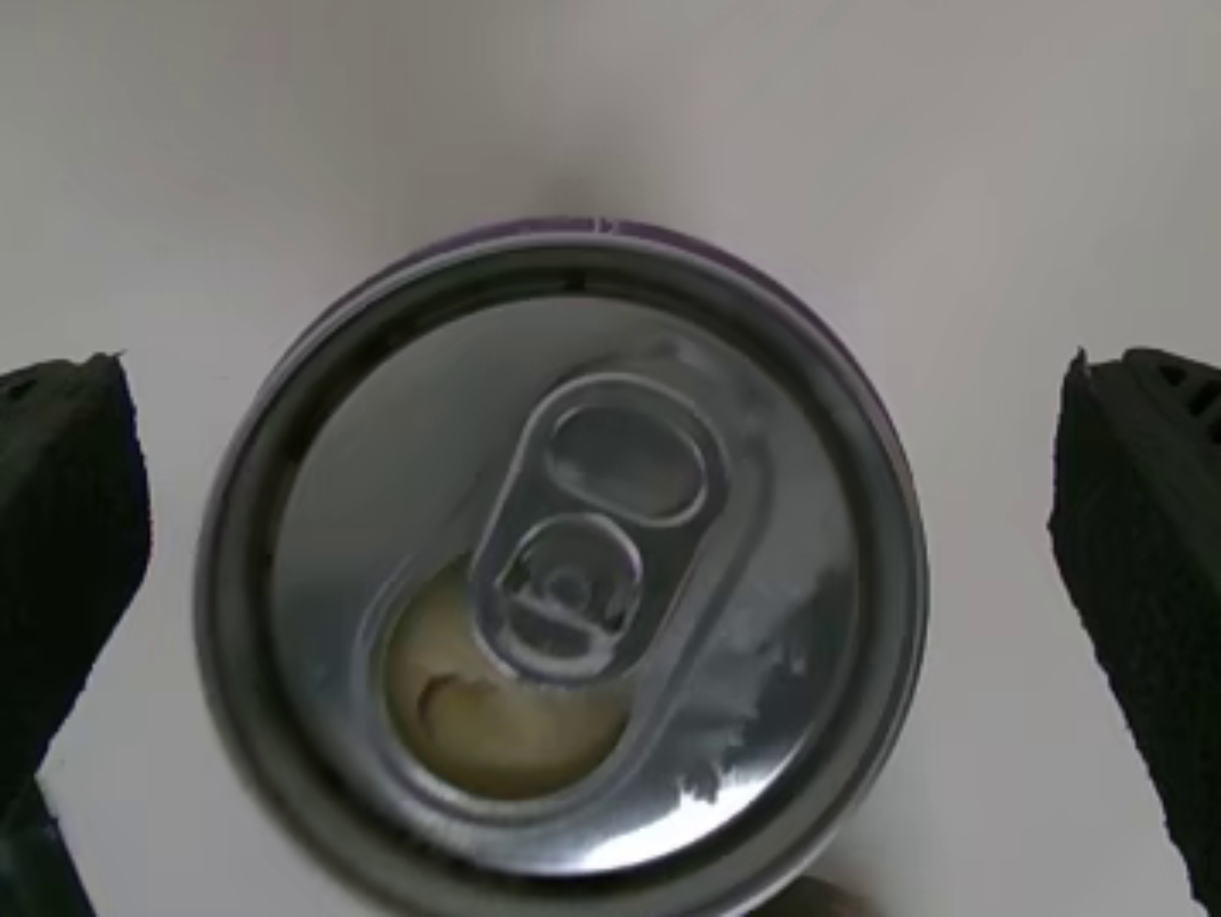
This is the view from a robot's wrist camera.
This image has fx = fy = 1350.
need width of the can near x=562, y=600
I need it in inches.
about 2.2 in
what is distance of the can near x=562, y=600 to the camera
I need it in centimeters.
about 10.1 cm
